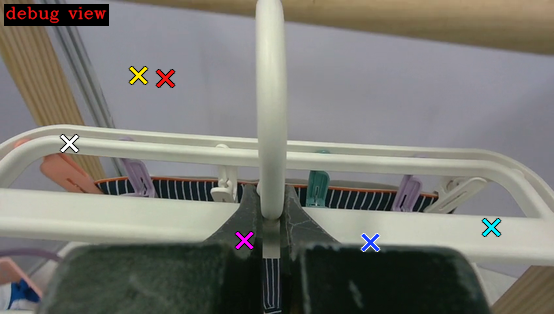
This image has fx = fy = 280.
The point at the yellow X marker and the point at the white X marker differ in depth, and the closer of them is the point at the white X marker.
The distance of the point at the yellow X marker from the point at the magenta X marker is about 69 centimeters.
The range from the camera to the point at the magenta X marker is 8 centimeters.
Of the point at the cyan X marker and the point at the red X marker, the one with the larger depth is the point at the red X marker.
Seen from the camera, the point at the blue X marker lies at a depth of 14 centimeters.
